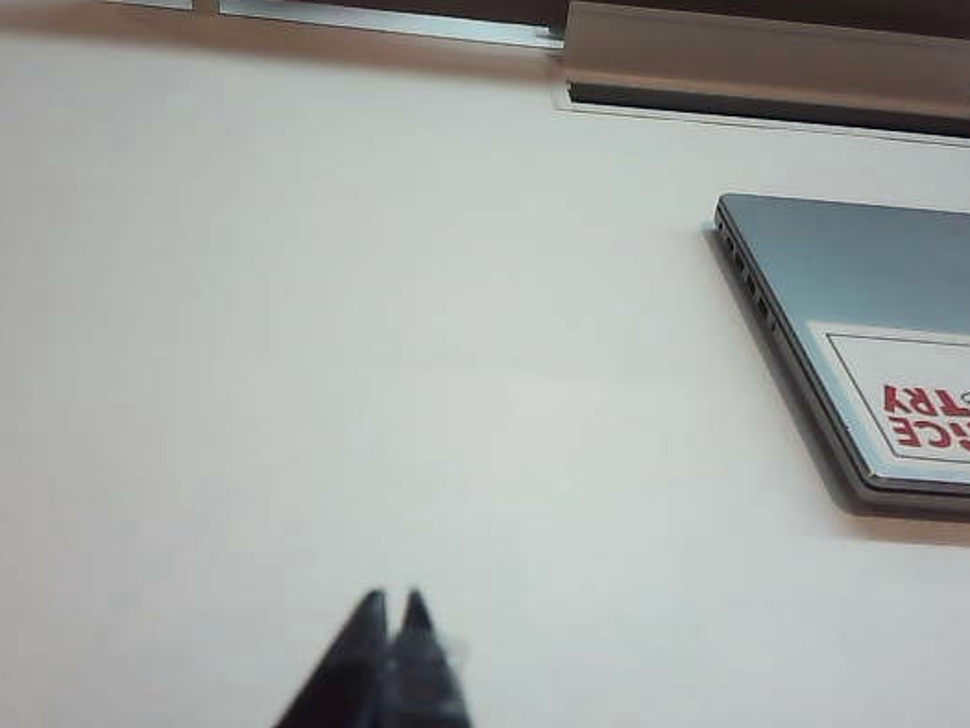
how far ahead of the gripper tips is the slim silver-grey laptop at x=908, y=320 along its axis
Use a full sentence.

The slim silver-grey laptop at x=908, y=320 lies ahead of the gripper tips, along the gripper axis, by 27.2 cm.

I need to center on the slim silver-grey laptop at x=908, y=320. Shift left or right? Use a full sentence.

Relative to my fingers, the slim silver-grey laptop at x=908, y=320 is on my right.

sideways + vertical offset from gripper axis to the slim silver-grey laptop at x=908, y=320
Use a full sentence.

To line the gripper up with the slim silver-grey laptop at x=908, y=320 in its own frame, it should move 20.6 cm right and 12.4 cm down.

